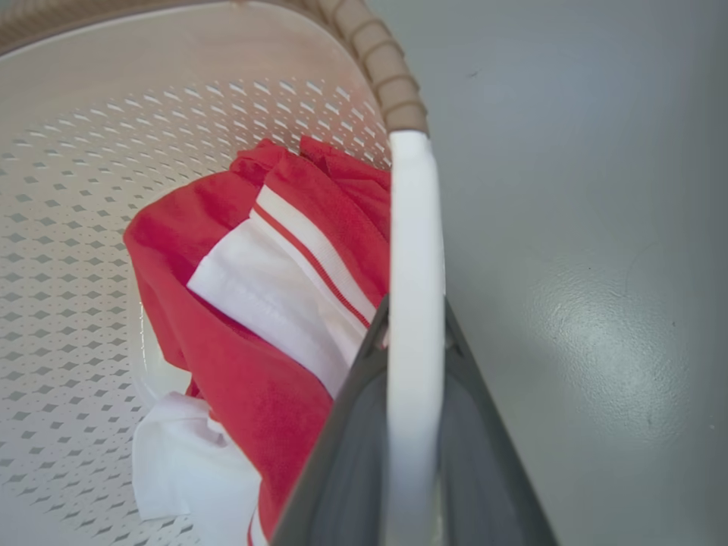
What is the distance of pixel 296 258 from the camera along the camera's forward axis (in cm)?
18.7

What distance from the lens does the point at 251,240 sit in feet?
0.623

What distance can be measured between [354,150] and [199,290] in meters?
0.102

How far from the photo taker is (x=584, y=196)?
202 mm

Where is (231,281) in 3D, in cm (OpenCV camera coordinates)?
(-6.2, 0.4, 18.3)

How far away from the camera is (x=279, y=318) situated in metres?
0.183

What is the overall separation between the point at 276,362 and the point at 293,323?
0.067 feet

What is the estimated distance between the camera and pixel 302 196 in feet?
0.646

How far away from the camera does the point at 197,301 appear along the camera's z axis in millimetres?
183

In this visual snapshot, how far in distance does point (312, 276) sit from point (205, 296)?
0.050 meters

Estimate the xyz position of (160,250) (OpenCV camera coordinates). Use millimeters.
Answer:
(-104, -11, 201)

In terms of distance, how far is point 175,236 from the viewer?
20.3cm

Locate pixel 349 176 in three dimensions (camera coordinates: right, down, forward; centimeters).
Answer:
(-0.7, -5.3, 20.5)

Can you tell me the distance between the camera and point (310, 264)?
0.607 feet

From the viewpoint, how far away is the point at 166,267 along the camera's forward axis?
0.635ft
